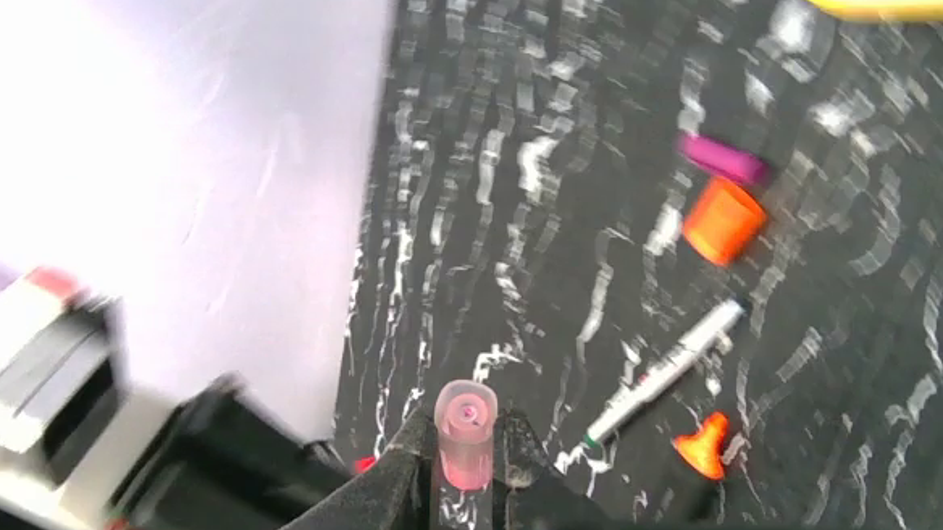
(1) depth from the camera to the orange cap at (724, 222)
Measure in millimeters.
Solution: About 320 millimeters
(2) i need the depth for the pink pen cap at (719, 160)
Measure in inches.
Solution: About 12.8 inches
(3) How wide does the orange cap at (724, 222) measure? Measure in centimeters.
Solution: About 3.4 centimeters
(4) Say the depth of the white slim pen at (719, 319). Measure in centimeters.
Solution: About 33.2 centimeters
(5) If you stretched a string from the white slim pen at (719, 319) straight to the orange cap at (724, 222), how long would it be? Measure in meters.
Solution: About 0.046 meters
